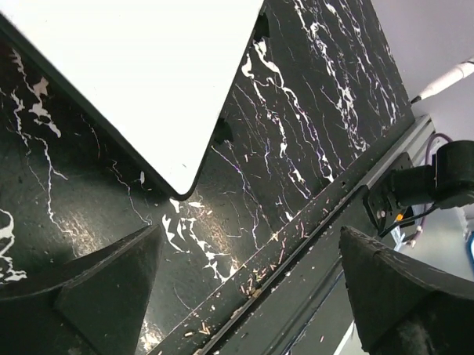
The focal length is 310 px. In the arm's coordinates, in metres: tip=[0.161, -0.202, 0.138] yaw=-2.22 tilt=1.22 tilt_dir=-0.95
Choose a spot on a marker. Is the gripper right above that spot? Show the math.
Marker: pixel (464, 70)
Going straight down, the gripper lands at: (147, 244)
Error right in the image ≈ 0.127 m
Error up in the image ≈ 0.112 m
Image right, in the arm's axes = (cos(yaw), sin(yaw)) = (cos(-2.22), sin(-2.22)) = (-0.605, -0.797)
Image up, in the arm's axes = (-sin(yaw), cos(yaw)) = (0.797, -0.605)
Move = error right × image right + error up × image up = 0.127 × (-0.605, -0.797) + 0.112 × (0.797, -0.605) = (0.012, -0.169) m
Target = tip + move = (0.161, -0.202) + (0.012, -0.169) = (0.173, -0.371) m
Length of the move = √(0.012² + (-0.169)²) = 0.169 m
Lined up (within 0.02 m)? 0.169 ≥ 0.02, so no
